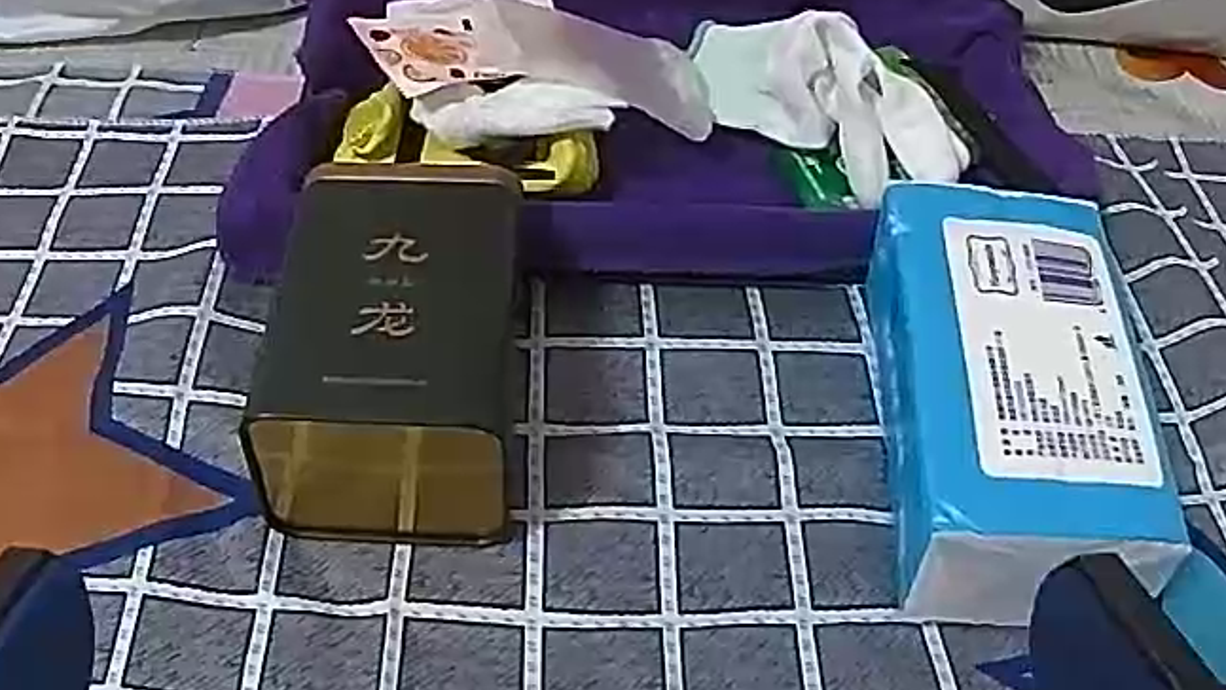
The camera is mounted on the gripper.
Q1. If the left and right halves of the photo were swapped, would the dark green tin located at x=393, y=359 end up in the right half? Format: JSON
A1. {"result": "yes"}

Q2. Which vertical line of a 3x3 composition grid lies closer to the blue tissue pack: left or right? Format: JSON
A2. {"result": "right"}

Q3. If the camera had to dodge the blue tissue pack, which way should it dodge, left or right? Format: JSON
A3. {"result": "left"}

